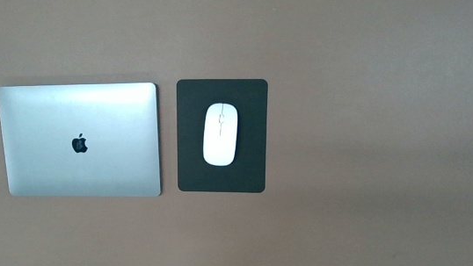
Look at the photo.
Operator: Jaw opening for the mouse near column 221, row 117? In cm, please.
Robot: Close to 6.0cm.
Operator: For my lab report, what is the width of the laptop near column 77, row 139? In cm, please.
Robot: Around 21.1cm, I'd say.
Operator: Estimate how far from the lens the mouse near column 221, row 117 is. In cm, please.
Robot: It's 60.6cm away.
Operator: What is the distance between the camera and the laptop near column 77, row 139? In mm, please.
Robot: Depth: 642mm.
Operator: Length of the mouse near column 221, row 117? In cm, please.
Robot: It's about 11.4cm long.
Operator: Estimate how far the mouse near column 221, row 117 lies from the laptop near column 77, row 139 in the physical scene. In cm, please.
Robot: My estimate is 27.6cm.
